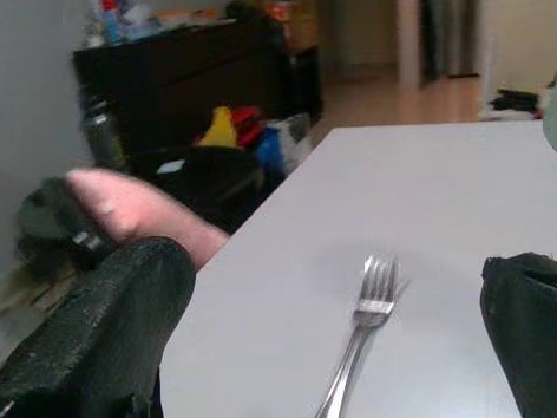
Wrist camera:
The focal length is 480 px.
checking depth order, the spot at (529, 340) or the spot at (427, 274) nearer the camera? the spot at (529, 340)
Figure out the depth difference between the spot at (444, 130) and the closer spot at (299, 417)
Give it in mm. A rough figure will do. 473 millimetres
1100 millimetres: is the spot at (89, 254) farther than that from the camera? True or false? false
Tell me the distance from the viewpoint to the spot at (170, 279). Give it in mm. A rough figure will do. 90 millimetres
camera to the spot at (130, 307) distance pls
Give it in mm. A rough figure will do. 75 millimetres
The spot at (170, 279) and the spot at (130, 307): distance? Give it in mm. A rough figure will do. 16 millimetres
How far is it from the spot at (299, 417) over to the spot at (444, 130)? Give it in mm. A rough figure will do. 584 millimetres
